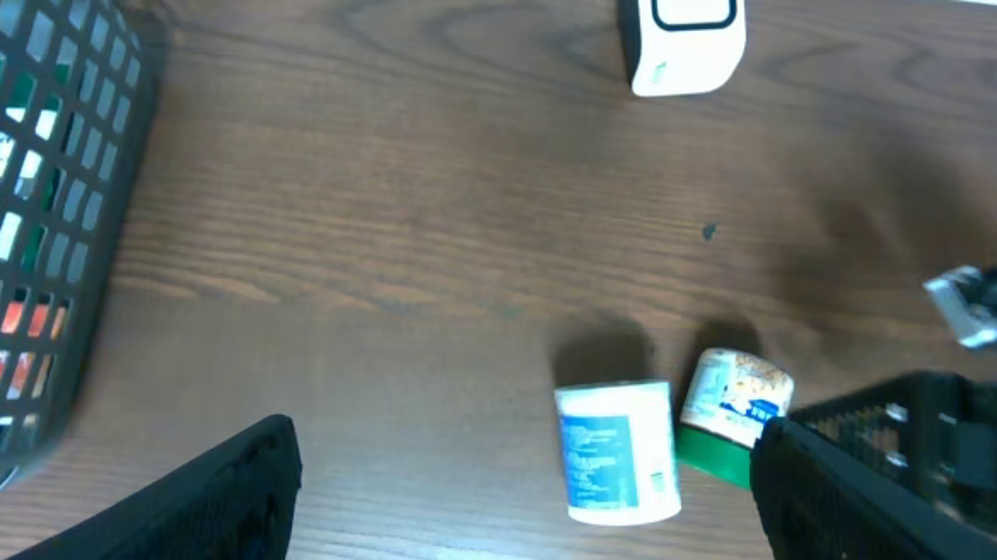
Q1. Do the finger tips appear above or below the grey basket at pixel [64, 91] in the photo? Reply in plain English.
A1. The finger tips appear below the grey basket at pixel [64, 91] in the photo.

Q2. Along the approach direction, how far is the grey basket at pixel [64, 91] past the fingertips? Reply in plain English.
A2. Roughly 27.5cm ahead of the tips.

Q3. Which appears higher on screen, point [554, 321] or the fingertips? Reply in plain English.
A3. In the picture, point [554, 321] appears higher than the fingertips.

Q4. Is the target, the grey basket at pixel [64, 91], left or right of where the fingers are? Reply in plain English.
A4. Easy: left.

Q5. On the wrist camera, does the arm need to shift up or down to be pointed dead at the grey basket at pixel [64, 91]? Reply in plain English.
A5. Up from the camera's view.

